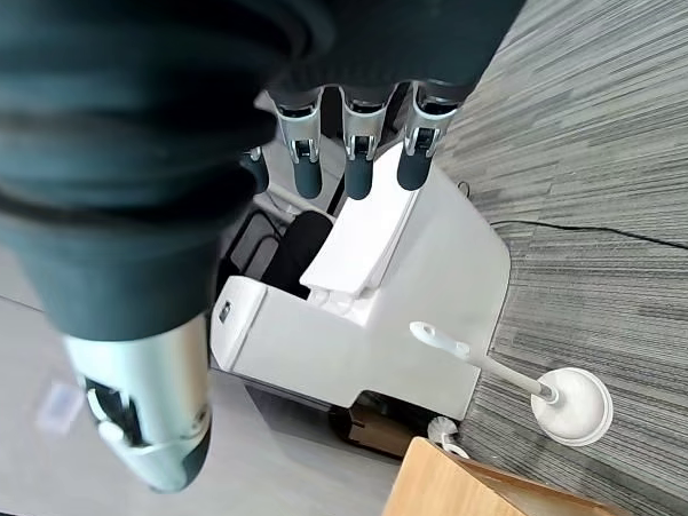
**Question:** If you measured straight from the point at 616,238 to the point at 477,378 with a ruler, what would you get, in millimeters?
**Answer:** My estimate is 434 mm.

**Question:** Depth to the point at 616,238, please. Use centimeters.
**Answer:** Depth: 81.4 cm.

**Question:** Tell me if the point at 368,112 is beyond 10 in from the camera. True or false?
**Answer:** false

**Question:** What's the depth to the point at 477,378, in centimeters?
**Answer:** The camera is 90.0 cm from the point at 477,378.

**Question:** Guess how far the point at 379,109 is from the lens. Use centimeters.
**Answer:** I'd say 14.9 cm.

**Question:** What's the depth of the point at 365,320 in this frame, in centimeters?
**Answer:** Its depth is about 72.4 cm.

